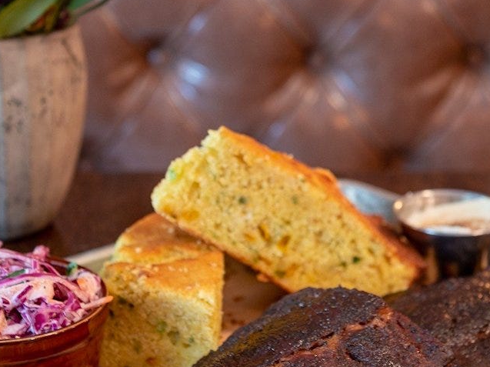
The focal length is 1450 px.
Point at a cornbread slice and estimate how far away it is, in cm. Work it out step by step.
Position in the image: (281, 217)
Edge pixels: (170, 166), (415, 279)
Size in pixels = sqrt((415 - 170)**2 + (279 - 166)**2) = 270 px
Actual size ~ 13.9 cm
Depth = focal length * actual size / size in pixels = 1450 * 13.9 / 270 = 74.6 cm
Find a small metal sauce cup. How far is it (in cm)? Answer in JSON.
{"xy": [453, 228], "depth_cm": 79.0}
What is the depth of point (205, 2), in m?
1.065
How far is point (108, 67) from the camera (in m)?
1.080
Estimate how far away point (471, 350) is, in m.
0.664
